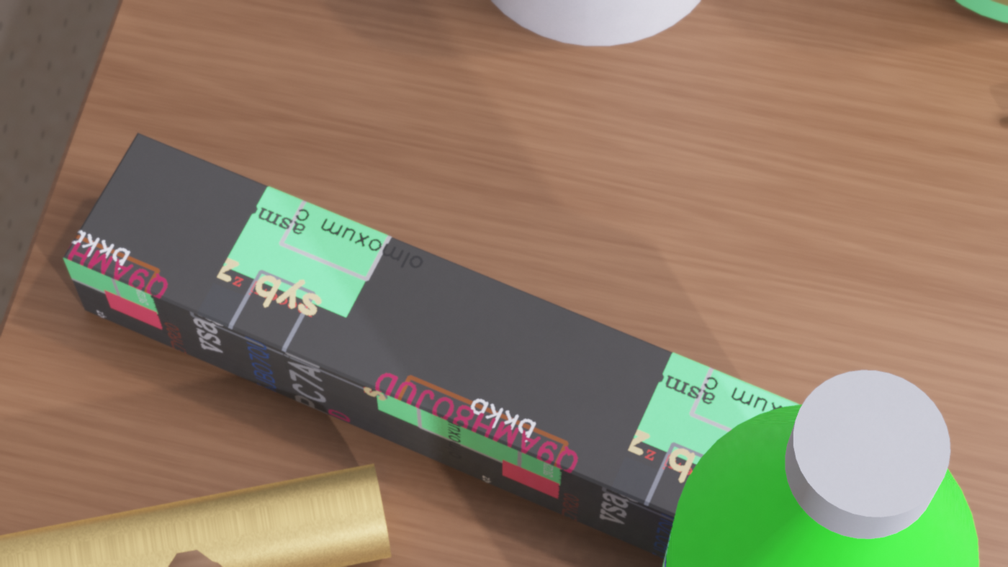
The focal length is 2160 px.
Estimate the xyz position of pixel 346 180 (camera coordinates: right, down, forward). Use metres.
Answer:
(-0.049, -0.032, 0.670)

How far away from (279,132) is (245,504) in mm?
134

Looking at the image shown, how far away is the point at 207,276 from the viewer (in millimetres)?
614

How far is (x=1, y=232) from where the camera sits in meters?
0.969

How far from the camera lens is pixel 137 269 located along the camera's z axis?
0.615 m

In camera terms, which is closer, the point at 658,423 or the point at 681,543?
the point at 681,543

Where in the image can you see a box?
[404, 342]

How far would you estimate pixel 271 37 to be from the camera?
69.2 centimetres

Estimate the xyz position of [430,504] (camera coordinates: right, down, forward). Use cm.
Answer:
(-2.1, 6.4, 62.6)

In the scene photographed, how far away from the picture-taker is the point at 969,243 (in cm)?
66.2

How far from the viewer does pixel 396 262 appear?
0.616 m

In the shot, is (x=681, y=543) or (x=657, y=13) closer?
(x=681, y=543)

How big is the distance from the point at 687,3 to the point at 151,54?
0.172 metres

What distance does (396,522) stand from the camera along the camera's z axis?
62.3cm

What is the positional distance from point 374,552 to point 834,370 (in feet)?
0.490

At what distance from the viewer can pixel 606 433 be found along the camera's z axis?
0.594 m

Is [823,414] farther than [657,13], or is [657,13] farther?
[657,13]
